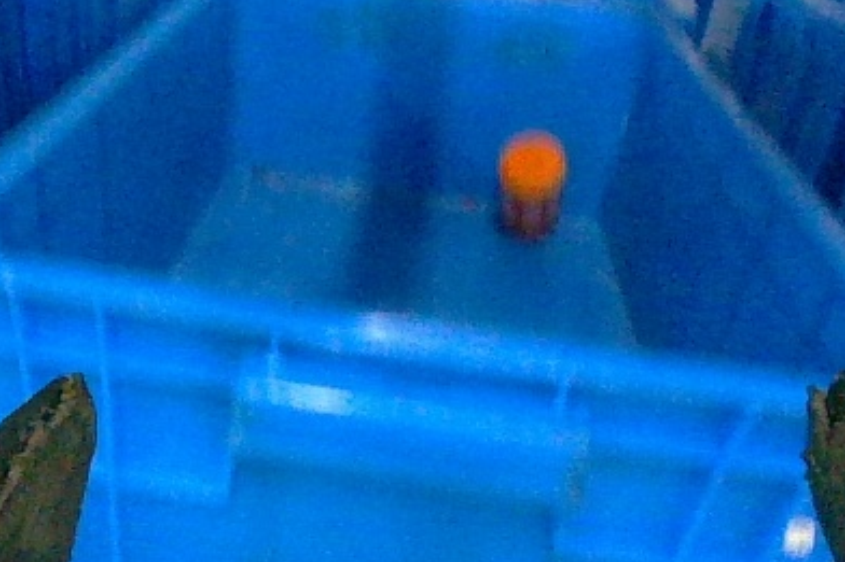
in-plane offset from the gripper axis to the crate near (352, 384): left: 5 mm; down: 91 mm
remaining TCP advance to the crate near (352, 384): 125 mm
